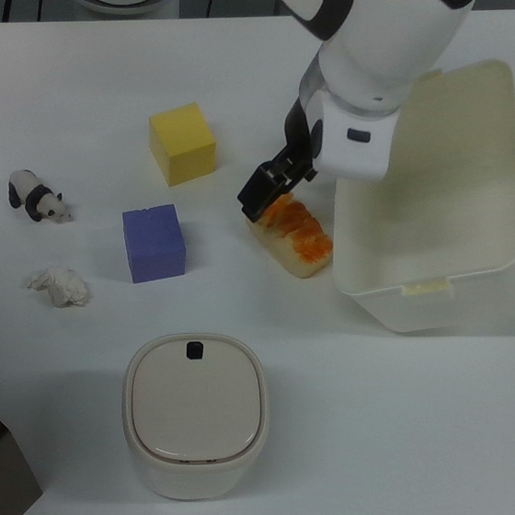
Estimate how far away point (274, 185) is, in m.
0.795
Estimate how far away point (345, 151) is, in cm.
70.4
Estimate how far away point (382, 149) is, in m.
0.713
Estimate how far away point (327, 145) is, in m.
0.702
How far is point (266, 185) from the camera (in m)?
0.803
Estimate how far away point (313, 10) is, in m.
0.661
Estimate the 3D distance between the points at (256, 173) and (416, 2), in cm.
24.2
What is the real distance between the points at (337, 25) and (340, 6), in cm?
1.9
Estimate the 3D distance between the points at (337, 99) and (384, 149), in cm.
6.0
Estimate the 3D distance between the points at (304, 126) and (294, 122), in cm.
1.6
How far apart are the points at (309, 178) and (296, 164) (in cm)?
12.9
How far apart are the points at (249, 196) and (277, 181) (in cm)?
4.8
